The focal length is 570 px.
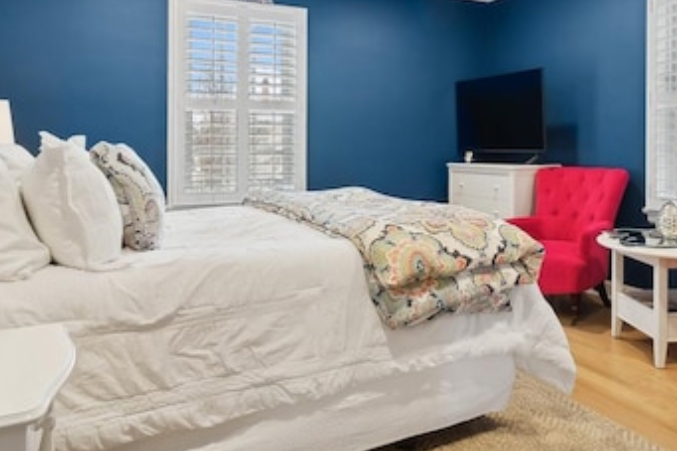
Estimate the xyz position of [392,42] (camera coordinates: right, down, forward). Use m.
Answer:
(0.51, -1.70, 5.04)

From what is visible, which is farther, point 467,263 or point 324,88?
point 324,88

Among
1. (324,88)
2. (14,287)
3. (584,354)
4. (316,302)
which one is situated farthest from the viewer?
(324,88)

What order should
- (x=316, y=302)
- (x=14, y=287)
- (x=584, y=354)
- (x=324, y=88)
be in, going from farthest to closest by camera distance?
(x=324, y=88) → (x=584, y=354) → (x=316, y=302) → (x=14, y=287)

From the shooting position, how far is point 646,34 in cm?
378

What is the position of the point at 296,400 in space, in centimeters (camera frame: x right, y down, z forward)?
(-13, 56, 197)

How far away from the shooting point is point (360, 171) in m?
5.09

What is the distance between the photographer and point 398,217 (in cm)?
226

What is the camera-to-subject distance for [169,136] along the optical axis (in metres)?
4.41

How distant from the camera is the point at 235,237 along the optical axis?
2.43 metres

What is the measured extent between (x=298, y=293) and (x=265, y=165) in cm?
291

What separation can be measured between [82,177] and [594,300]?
382 cm

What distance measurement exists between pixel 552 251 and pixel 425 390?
78.7 inches

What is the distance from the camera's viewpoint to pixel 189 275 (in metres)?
1.84

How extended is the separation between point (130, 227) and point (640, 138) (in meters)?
3.56

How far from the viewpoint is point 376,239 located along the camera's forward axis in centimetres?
206

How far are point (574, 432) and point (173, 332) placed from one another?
1669 millimetres

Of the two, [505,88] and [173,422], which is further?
[505,88]

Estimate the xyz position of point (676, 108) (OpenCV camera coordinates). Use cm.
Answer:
(234, -81, 364)

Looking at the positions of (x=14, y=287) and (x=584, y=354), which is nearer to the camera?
(x=14, y=287)

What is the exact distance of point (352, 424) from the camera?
6.91 feet

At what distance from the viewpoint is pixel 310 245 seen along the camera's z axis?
2085 mm

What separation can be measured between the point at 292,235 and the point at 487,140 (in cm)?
306
